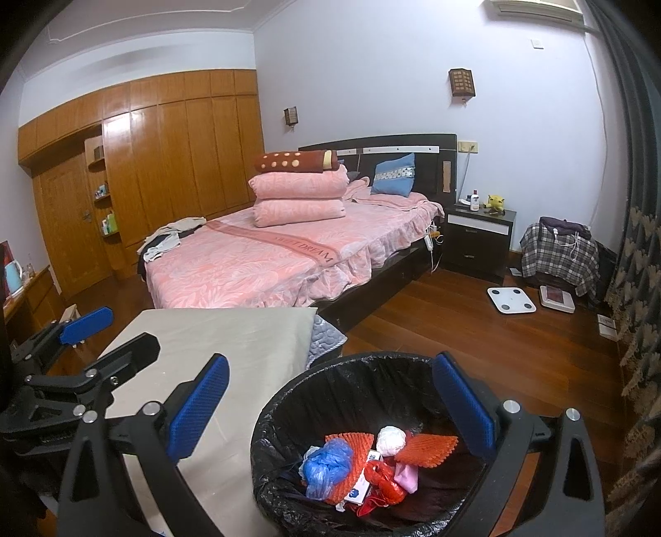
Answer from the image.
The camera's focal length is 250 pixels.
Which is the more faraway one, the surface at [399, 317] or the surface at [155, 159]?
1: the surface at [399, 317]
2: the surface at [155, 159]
2: the surface at [155, 159]
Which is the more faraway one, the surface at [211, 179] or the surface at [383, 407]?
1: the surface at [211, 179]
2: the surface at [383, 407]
1: the surface at [211, 179]
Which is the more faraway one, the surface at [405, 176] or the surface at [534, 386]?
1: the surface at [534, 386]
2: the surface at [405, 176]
2: the surface at [405, 176]
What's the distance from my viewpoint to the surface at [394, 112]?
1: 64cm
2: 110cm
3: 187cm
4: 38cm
3: 187cm
